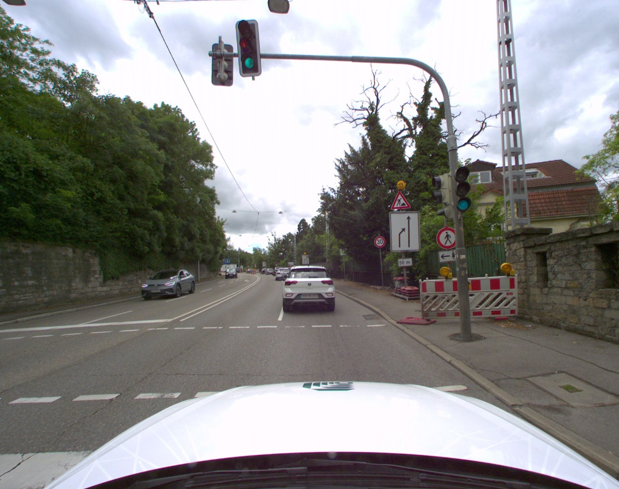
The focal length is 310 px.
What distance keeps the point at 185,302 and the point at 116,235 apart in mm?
7955

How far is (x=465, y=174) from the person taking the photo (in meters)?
5.65

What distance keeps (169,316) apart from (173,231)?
719 inches

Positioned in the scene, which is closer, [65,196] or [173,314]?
[173,314]

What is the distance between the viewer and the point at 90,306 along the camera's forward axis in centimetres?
1454

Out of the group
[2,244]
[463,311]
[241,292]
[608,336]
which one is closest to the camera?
[608,336]

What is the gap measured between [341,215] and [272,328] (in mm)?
12463

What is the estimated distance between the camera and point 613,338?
4.52m

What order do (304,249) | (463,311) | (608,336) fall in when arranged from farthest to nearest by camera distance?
(304,249), (463,311), (608,336)

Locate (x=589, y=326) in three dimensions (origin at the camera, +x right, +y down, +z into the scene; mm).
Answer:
(4812, 1381, 4977)

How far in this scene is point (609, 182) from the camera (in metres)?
12.1

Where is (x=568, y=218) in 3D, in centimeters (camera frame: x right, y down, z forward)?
(1737, -172, 1997)

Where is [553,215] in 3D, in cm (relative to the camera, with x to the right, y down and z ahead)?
(1621, -188, 1989)

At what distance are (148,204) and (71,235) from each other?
24.4 ft

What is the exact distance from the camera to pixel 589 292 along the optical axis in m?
5.00

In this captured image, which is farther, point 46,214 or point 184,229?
point 184,229

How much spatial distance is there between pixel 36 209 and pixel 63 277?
3383 mm

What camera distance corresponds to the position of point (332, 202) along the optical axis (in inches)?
802

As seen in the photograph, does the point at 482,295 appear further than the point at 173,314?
No

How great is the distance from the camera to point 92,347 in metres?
6.09

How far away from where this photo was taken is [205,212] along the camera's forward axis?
1451 inches

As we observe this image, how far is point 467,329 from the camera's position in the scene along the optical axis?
567 centimetres

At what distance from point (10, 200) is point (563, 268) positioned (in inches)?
701
